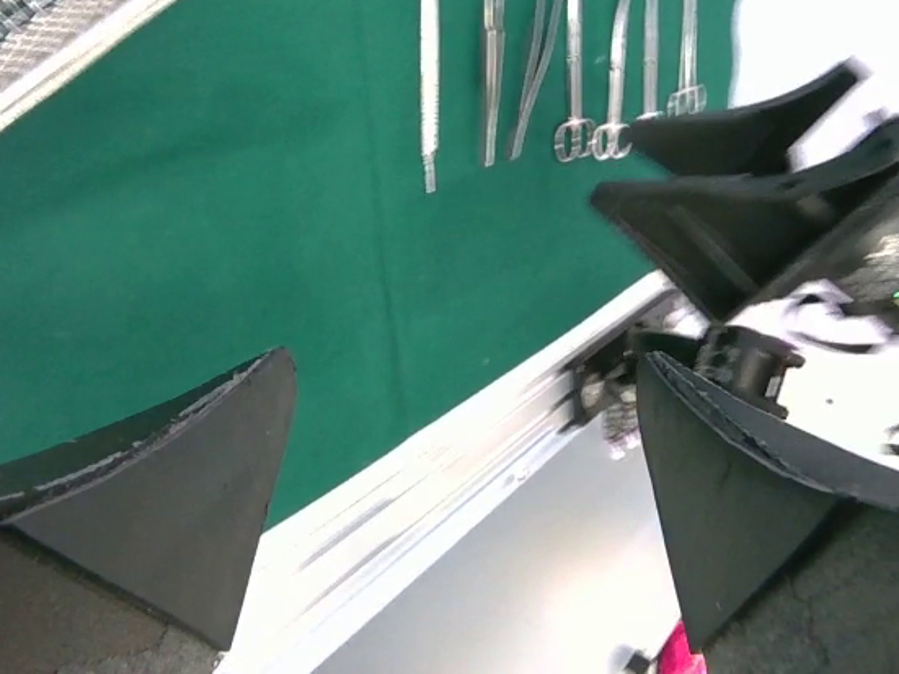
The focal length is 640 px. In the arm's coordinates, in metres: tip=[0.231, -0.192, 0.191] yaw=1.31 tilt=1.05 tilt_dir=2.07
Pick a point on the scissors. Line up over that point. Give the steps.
Scissors: at (607, 147)
Going straight down, the gripper lands at: (142, 265)
Gap right in the image ≈ 0.376 m
Gap up in the image ≈ 0.038 m
Image right, in the arm's axes = (cos(yaw), sin(yaw)) = (cos(1.31), sin(1.31)) = (0.258, 0.966)
Image up, in the arm's axes = (-sin(yaw), cos(yaw)) = (-0.966, 0.258)
Move = gap right * image right + gap up * image up = 0.376 * (0.258, 0.966) + 0.038 * (-0.966, 0.258) = (0.060, 0.373) m
Target = tip + move = (0.231, -0.192) + (0.060, 0.373) = (0.291, 0.181) m
Distance to move = sqrt(0.060^2 + 0.373^2) = 0.378 m
Lined up before moving (within 0.02 m)? 0.378 >= 0.02, so no
